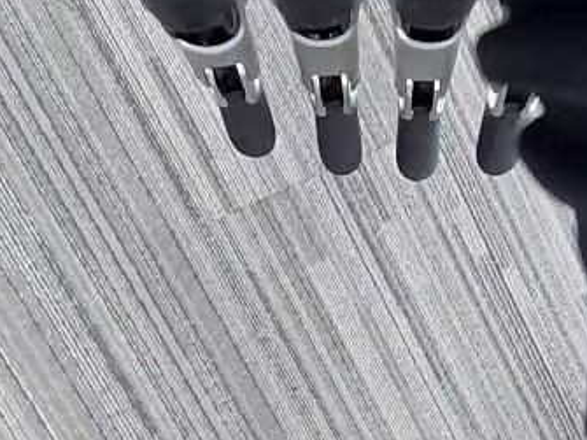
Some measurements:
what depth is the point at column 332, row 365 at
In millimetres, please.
614 mm.
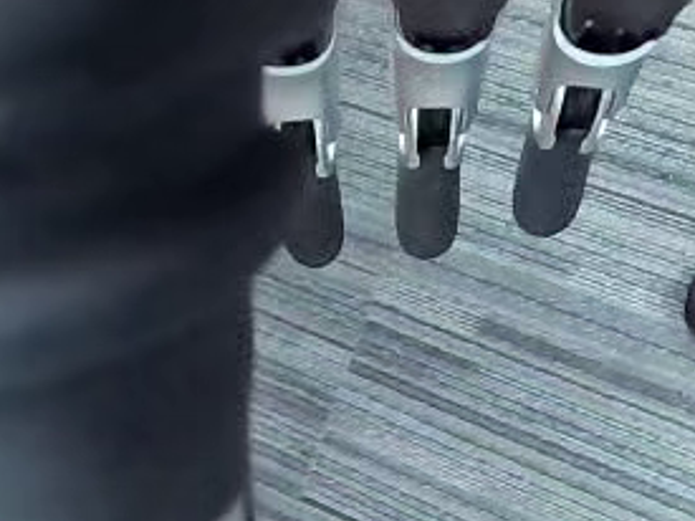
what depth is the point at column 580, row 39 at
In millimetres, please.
135 mm.
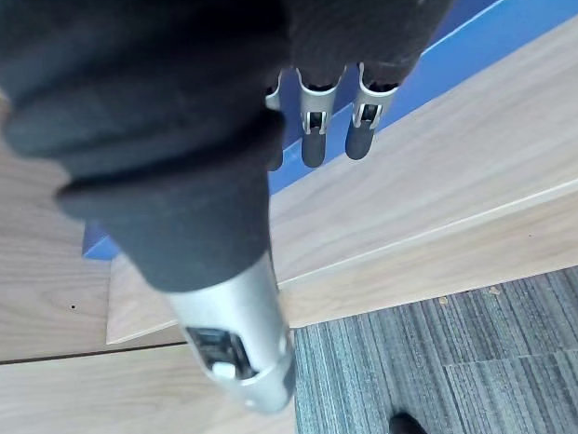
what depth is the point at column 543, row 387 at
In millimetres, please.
439 mm.
